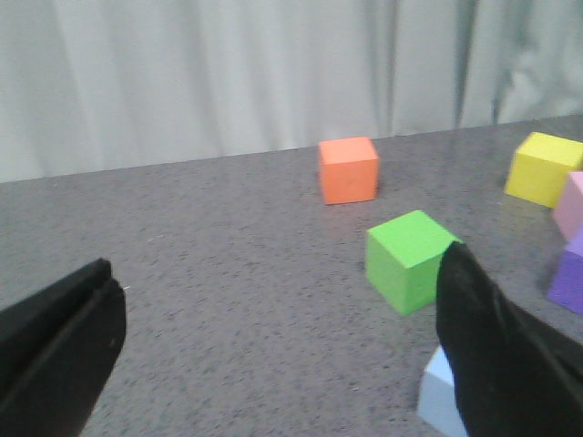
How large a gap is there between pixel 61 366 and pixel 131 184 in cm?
59.9

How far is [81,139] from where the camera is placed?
0.649 meters

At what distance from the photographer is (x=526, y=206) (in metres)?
0.529

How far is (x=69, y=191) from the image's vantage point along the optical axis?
637mm

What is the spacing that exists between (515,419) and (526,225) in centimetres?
48.0

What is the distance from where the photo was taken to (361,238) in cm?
50.5

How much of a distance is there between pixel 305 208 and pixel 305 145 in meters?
0.168

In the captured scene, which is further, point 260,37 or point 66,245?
point 260,37

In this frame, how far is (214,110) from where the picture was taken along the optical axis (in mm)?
652

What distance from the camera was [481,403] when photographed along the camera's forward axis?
86mm

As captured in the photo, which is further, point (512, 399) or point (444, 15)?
point (444, 15)

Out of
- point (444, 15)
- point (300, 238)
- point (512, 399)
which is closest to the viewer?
point (512, 399)

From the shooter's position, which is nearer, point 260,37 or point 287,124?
point 260,37

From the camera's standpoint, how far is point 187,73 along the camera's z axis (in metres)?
0.617

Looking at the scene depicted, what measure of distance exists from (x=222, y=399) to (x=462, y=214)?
336 mm

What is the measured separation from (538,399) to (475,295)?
0.022m

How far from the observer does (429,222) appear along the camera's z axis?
420 mm

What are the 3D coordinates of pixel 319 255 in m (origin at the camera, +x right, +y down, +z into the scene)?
(0.029, 0.062, 0.486)

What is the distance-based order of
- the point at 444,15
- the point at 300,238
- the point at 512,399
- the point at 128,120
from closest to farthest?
the point at 512,399 < the point at 300,238 < the point at 444,15 < the point at 128,120

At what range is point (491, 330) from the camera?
0.275 ft

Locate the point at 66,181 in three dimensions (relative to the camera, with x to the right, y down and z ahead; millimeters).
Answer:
(-331, -25, 662)

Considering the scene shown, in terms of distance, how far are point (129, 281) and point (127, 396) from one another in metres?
0.137

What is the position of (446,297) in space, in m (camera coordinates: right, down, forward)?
(0.035, 0.022, 0.101)
